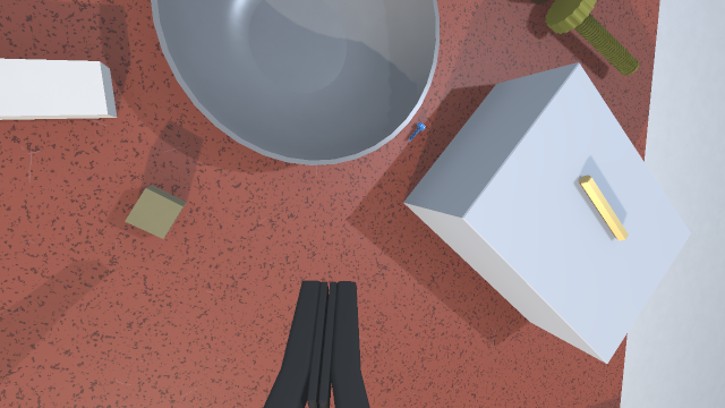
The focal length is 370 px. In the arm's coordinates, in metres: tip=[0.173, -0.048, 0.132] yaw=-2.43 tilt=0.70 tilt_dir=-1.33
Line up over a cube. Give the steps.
Cube: at (155, 211)
Where the gripper would land if lowered vertically: (272, 217)
Error right in the picture ≈ -0.071 m
Error up in the picture ≈ 0.010 m
Picture right, in the arm's axes = (cos(yaw), sin(yaw)) = (cos(-2.43), sin(-2.43)) = (-0.757, -0.653)
Picture up, in the arm's axes = (-sin(yaw), cos(yaw)) = (0.653, -0.757)
Move = error right × picture right + error up × picture up = -0.071 × (-0.757, -0.653) + 0.010 × (0.653, -0.757) = (0.060, 0.039) m
Goal = tip + move = (0.173, -0.048) + (0.060, 0.039) = (0.233, -0.009) m
Length of the move = √(0.060² + 0.039²) = 0.072 m
Lined up before the move (within 0.02 m)? 0.072 ≥ 0.02, so no
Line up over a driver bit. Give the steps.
Driver bit: at (603, 207)
Where the gripper would land if lowered vertically: (272, 217)
Error right in the picture ≈ 0.221 m
Error up in the picture ≈ 0.013 m
Picture right, in the arm's axes = (cos(yaw), sin(yaw)) = (cos(-2.43), sin(-2.43)) = (-0.757, -0.653)
Picture up, in the arm's axes = (-sin(yaw), cos(yaw)) = (0.653, -0.757)
Move = error right × picture right + error up × picture up = 0.221 × (-0.757, -0.653) + 0.013 × (0.653, -0.757) = (-0.159, -0.154) m
Goal = tip + move = (0.173, -0.048) + (-0.159, -0.154) = (0.014, -0.202) m
Length of the move = √((-0.159)² + (-0.154)²) = 0.221 m
Lined up before the move (within 0.02 m)? 0.221 ≥ 0.02, so no
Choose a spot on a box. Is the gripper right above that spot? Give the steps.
Box: at (545, 212)
Where the gripper would land if lowered vertically: (272, 217)
Error right in the picture ≈ 0.174 m
Error up in the picture ≈ 0.009 m
Picture right, in the arm's axes = (cos(yaw), sin(yaw)) = (cos(-2.43), sin(-2.43)) = (-0.757, -0.653)
Picture up, in the arm's axes = (-sin(yaw), cos(yaw)) = (0.653, -0.757)
Move = error right × picture right + error up × picture up = 0.174 × (-0.757, -0.653) + 0.009 × (0.653, -0.757) = (-0.126, -0.120) m
Goal = tip + move = (0.173, -0.048) + (-0.126, -0.120) = (0.047, -0.168) m
Length of the move = √((-0.126)² + (-0.120)²) = 0.174 m
Lined up (within 0.02 m)? 0.174 ≥ 0.02, so no
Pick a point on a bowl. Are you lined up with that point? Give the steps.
Bowl: at (303, 70)
Where the gripper would land if lowered vertically: (272, 217)
Error right in the picture ≈ 0.021 m
Error up in the picture ≈ 0.104 m
Picture right, in the arm's axes = (cos(yaw), sin(yaw)) = (cos(-2.43), sin(-2.43)) = (-0.757, -0.653)
Picture up, in the arm's axes = (-sin(yaw), cos(yaw)) = (0.653, -0.757)
Move = error right × picture right + error up × picture up = 0.021 × (-0.757, -0.653) + 0.104 × (0.653, -0.757) = (0.052, -0.092) m
Goal = tip + move = (0.173, -0.048) + (0.052, -0.092) = (0.225, -0.140) m
Length of the move = √(0.052² + (-0.092)²) = 0.106 m
Lined up (within 0.02 m)? 0.106 ≥ 0.02, so no
